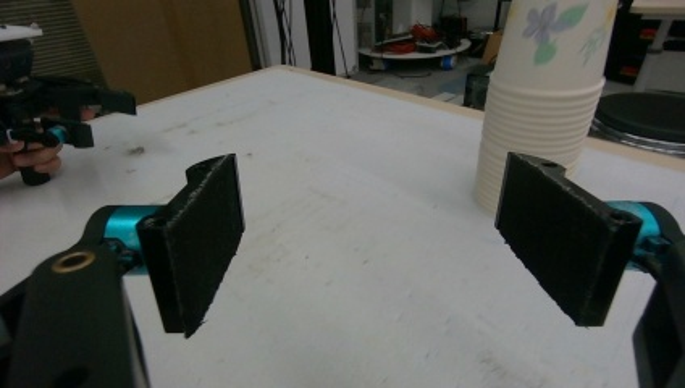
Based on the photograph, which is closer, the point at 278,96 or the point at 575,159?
the point at 575,159

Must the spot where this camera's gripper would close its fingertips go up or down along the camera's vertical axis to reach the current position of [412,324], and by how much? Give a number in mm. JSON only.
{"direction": "down", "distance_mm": 72}

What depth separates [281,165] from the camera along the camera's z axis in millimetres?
387

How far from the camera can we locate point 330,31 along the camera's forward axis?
4.822 feet

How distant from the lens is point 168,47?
168.7 cm

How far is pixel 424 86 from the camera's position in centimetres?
253.2

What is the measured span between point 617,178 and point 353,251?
0.825 ft

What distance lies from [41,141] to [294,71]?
47.8 centimetres

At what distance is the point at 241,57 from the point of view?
1941 mm

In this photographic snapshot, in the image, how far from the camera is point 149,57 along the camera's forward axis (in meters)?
1.652

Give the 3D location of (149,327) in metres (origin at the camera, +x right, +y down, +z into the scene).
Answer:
(-0.124, 0.086, 0.224)

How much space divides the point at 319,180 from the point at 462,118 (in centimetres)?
21.7

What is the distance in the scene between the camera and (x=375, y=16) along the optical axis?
115.96 inches

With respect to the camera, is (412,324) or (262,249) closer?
(412,324)

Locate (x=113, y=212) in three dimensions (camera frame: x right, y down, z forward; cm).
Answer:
(-5.4, 0.5, 8.3)

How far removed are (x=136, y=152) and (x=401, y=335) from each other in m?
0.407

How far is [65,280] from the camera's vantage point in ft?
0.193

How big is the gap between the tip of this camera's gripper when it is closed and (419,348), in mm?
122

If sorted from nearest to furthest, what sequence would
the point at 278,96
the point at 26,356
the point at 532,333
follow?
the point at 26,356 → the point at 532,333 → the point at 278,96

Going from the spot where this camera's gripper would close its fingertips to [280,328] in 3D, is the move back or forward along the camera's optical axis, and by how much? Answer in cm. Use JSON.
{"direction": "forward", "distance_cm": 10.3}

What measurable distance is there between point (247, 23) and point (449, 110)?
178.6 cm

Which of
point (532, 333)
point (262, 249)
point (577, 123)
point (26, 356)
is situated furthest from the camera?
point (262, 249)

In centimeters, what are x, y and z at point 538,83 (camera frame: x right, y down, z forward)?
(12.4, -7.0, 22.1)

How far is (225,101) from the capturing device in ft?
1.932

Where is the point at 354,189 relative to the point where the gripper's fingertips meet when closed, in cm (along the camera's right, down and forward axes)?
(0.3, -1.0, 22.2)

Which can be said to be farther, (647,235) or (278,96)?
(278,96)

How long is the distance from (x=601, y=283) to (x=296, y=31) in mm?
1980
